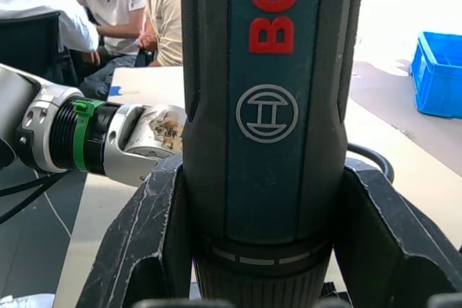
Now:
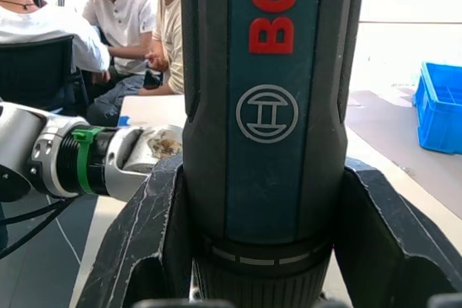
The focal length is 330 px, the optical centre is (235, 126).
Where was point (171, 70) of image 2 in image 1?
[161, 45]
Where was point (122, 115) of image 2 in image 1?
[113, 85]
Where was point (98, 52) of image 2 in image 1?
[86, 31]
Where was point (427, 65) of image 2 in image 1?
[425, 34]
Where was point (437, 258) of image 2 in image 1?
on the gripper
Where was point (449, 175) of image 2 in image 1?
[449, 137]
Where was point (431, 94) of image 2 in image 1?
[429, 58]
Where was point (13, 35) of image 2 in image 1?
out of view
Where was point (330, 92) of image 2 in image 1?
on the gripper
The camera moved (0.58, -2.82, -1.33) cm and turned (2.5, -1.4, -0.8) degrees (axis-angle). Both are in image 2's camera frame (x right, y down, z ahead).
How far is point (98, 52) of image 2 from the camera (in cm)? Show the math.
Same point in image 1: (86, 31)
Lens distortion: small
Corrected for the turn = (86, 31) rotated by (-2.5, 1.4, 0.8) degrees = (98, 45)
Shift in y = 45 - 52 = -7 px, too small to triangulate
Depth ≈ 131.1 cm
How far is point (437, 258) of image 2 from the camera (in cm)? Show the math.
Same point in image 1: it moves with the camera, so can't triangulate
Depth ≈ 5.5 cm
